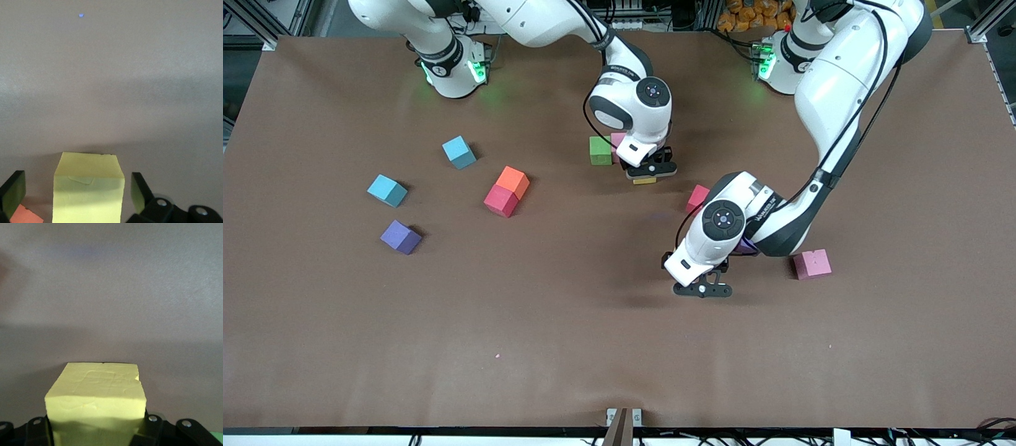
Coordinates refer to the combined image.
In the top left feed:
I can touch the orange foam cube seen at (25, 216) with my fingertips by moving sixty-seven millimetres left, sixty-seven millimetres down and forty-seven millimetres forward.
